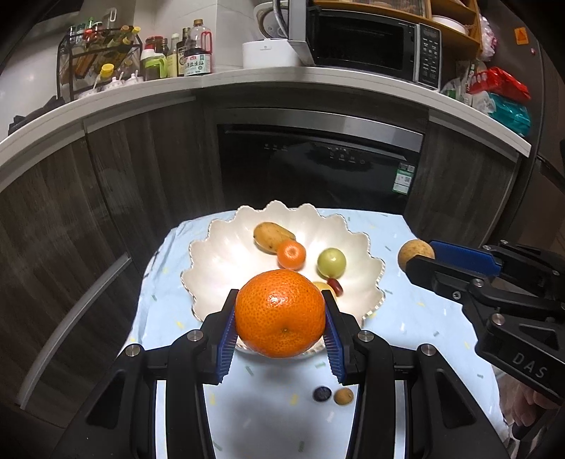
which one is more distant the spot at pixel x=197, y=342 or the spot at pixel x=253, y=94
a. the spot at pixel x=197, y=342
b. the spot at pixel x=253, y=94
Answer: b
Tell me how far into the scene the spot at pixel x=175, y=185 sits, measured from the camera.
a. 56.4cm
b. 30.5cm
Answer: a
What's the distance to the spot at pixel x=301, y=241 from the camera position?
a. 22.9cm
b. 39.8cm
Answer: b
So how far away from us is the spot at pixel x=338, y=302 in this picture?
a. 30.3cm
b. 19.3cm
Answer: a
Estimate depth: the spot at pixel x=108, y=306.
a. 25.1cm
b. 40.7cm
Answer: b
